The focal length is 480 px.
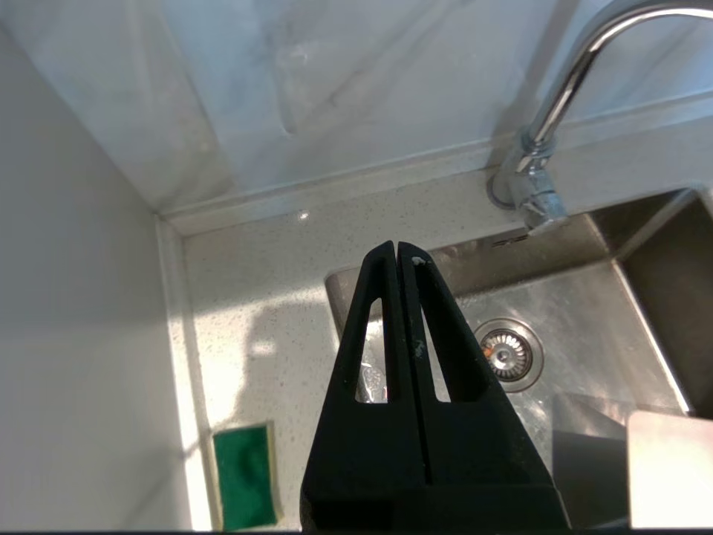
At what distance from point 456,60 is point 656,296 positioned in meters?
0.527

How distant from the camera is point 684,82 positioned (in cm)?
58.0

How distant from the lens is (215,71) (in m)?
0.381

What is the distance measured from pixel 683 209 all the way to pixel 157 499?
0.707 meters

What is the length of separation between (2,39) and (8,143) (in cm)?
7.1

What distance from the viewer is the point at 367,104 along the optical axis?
463 mm

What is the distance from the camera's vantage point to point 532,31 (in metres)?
0.427

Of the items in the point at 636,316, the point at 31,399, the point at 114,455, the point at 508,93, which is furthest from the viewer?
the point at 636,316

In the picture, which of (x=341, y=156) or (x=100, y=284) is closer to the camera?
(x=100, y=284)

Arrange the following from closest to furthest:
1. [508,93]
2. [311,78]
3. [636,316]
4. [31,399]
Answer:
[31,399] < [311,78] < [508,93] < [636,316]

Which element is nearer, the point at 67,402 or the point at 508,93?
the point at 67,402

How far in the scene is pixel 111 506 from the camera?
315mm

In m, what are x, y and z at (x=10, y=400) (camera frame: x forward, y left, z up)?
(0.248, 0.180, -0.069)

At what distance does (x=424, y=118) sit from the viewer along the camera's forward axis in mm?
509

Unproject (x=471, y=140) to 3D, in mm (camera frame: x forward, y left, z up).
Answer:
(568, -135, 150)

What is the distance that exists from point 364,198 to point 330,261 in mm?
92

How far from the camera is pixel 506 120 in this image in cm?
54.5

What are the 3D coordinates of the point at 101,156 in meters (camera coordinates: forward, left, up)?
(0.427, 0.226, 0.099)

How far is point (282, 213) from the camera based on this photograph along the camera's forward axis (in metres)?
0.591

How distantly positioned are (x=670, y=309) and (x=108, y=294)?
740 mm

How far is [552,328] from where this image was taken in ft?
2.482

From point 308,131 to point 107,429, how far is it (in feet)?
1.033
